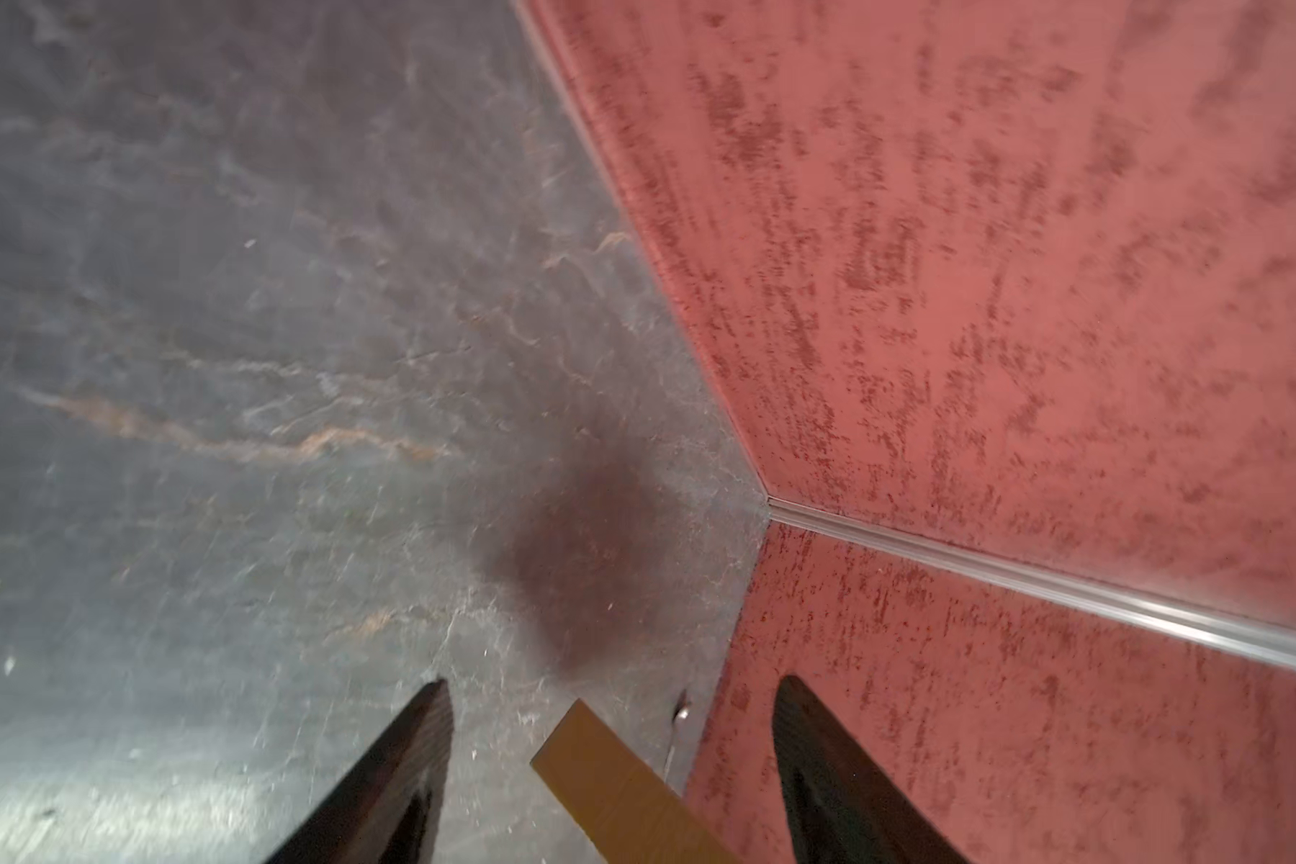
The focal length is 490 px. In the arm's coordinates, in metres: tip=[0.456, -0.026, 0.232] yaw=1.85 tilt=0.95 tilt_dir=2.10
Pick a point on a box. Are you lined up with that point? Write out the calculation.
Box: pixel (622, 793)
Where the gripper would land if it went straight down: (212, 470)
Gap right in the picture ≈ 0.098 m
Gap up in the picture ≈ -0.158 m
Picture right, in the arm's axes = (cos(yaw), sin(yaw)) = (cos(1.85), sin(1.85)) = (-0.276, 0.961)
Picture up, in the arm's axes = (-sin(yaw), cos(yaw)) = (-0.961, -0.276)
Move = gap right × picture right + gap up × picture up = 0.098 × (-0.276, 0.961) + (-0.158) × (-0.961, -0.276) = (0.125, 0.138) m
Goal = tip + move = (0.456, -0.026) + (0.125, 0.138) = (0.581, 0.112) m
Distance to move = √(0.125² + 0.138²) = 0.186 m
Lined up (within 0.02 m)? 0.186 ≥ 0.02, so no
